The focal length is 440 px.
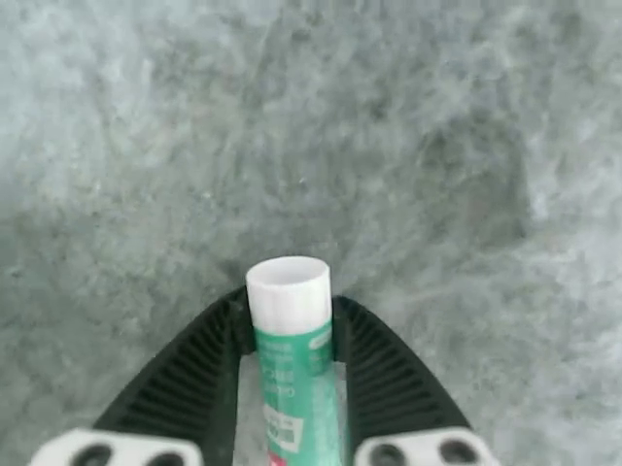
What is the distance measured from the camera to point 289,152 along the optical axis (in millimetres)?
111

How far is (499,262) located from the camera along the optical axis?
0.407 ft

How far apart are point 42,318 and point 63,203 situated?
0.116ft

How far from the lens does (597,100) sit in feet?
0.364

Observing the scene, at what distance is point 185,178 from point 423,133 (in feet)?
0.202

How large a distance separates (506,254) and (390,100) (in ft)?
0.179

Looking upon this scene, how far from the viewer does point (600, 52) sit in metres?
0.107

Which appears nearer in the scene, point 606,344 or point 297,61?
point 297,61

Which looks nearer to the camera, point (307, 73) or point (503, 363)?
point (307, 73)

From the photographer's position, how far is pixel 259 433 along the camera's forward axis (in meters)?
0.140

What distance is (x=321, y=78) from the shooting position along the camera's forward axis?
0.105m

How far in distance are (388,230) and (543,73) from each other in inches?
2.13

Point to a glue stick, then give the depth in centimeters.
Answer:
[290,319], 10.7 centimeters

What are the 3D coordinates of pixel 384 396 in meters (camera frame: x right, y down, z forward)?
(0.013, 0.034, 0.091)

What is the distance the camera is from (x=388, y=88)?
0.107m

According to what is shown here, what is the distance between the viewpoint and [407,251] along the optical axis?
121 mm

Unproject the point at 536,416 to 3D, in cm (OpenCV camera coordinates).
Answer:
(7.0, 5.9, 14.2)
